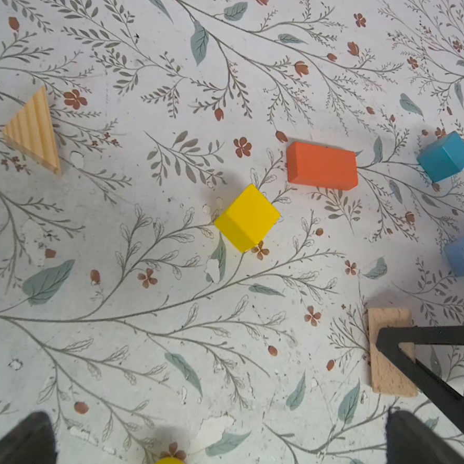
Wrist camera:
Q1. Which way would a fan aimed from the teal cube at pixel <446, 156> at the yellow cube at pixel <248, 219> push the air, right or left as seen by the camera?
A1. left

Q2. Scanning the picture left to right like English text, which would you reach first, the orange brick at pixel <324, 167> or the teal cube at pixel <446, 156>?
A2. the orange brick

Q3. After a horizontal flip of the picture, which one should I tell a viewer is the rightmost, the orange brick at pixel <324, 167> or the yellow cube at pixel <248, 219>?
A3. the yellow cube

